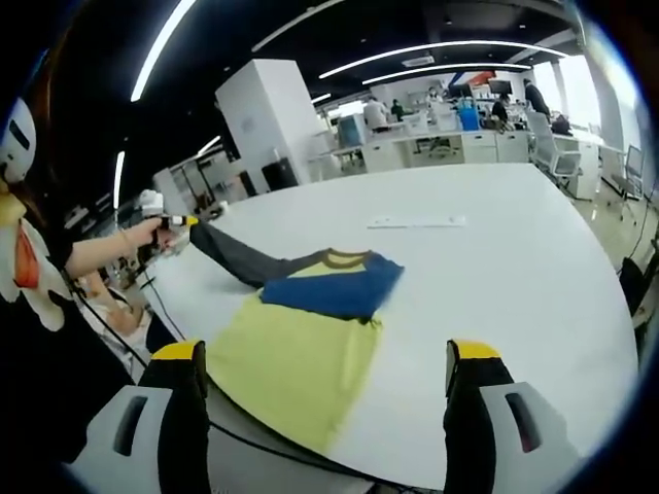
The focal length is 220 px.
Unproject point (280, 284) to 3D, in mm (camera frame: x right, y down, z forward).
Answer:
(-117, 95, 553)

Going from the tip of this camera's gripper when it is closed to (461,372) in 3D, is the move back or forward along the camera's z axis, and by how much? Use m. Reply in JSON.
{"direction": "back", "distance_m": 0.060}

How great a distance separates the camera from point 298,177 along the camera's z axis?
9.873 ft

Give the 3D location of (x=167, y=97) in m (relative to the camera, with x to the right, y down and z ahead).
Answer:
(-2.794, -2.663, 2.362)

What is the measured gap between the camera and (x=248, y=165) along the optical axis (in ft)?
10.805

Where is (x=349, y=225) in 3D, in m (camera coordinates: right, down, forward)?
(0.078, -0.073, 0.713)

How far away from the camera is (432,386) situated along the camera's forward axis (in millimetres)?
228

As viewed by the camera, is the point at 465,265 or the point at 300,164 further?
the point at 300,164

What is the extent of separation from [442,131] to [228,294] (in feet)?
8.051

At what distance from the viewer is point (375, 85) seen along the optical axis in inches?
204.78

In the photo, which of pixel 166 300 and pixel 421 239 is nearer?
pixel 421 239

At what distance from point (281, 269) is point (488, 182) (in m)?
0.820

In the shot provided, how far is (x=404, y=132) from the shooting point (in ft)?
7.507

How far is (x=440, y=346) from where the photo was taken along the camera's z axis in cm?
27.5

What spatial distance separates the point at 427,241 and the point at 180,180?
21.834 feet

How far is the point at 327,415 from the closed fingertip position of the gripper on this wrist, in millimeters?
216

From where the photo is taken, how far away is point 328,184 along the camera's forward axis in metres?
1.250

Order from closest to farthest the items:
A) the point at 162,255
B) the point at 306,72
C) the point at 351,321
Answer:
the point at 351,321, the point at 162,255, the point at 306,72

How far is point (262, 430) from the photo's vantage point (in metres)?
0.242

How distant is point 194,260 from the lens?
979mm

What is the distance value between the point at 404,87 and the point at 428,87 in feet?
2.490

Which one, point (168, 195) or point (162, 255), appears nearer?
point (162, 255)

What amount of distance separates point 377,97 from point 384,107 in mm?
2320

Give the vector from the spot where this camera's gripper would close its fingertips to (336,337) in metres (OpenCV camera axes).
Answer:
(0.007, 0.103, 0.239)

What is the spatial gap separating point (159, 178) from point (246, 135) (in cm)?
373.5

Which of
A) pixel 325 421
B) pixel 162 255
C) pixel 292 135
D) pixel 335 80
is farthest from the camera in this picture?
pixel 335 80

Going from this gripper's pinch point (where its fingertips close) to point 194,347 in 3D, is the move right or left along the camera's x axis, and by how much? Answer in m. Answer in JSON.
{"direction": "left", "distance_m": 0.078}
